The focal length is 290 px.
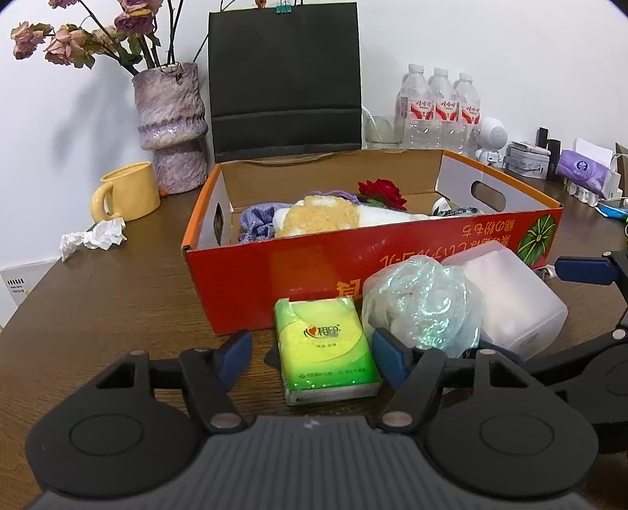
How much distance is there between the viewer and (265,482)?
40 millimetres

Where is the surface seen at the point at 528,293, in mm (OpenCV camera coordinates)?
(136, 19, 148)

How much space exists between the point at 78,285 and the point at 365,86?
60.8 cm

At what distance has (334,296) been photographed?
19.3 centimetres

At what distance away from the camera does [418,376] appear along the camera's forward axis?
80 millimetres

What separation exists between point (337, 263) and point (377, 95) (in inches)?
20.44

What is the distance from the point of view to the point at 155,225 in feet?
1.233

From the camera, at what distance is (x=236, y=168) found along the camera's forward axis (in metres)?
0.348

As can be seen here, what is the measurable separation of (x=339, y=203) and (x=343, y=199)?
0.012 m

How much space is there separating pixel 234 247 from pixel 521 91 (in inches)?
32.49

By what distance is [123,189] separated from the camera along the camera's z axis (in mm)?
372

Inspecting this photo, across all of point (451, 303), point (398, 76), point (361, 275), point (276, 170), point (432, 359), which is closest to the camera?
point (432, 359)

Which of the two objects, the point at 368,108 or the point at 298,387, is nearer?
the point at 298,387

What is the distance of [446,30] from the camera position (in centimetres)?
44.9

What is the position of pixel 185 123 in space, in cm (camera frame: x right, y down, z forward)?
(-21.8, -24.0, 43.1)

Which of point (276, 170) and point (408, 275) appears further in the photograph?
point (276, 170)

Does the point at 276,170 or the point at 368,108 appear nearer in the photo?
the point at 276,170

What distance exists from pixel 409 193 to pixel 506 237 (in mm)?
231

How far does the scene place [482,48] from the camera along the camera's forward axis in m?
0.468

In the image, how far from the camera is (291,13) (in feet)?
1.165

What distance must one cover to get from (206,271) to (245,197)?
0.752 feet

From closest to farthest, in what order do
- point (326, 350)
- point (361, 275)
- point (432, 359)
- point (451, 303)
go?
point (432, 359)
point (451, 303)
point (326, 350)
point (361, 275)

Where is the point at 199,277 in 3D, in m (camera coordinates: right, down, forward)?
(-0.066, 0.008, 0.163)
